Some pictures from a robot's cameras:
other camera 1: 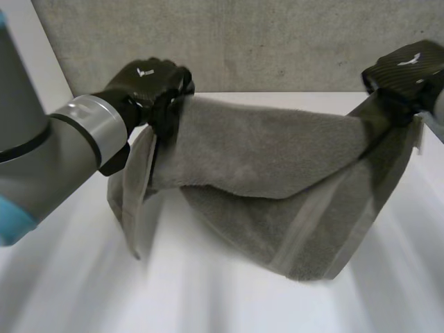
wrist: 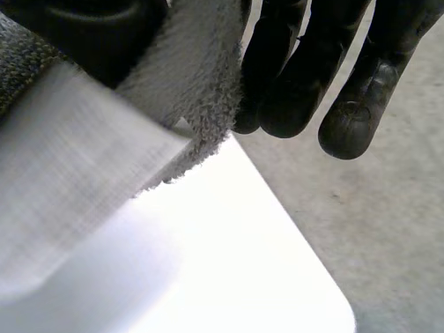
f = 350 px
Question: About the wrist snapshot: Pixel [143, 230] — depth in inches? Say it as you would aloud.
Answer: seventeen inches

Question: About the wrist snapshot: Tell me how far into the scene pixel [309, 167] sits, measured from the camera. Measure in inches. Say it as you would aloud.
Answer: twenty-seven inches

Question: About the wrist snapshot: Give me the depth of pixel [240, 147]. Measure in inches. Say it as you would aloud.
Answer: thirty inches

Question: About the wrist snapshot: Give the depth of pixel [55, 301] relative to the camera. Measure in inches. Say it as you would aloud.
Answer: thirteen inches

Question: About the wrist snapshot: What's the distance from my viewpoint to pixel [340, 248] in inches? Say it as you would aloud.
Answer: twenty-eight inches

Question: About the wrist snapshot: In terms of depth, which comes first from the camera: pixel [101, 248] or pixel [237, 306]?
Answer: pixel [101, 248]

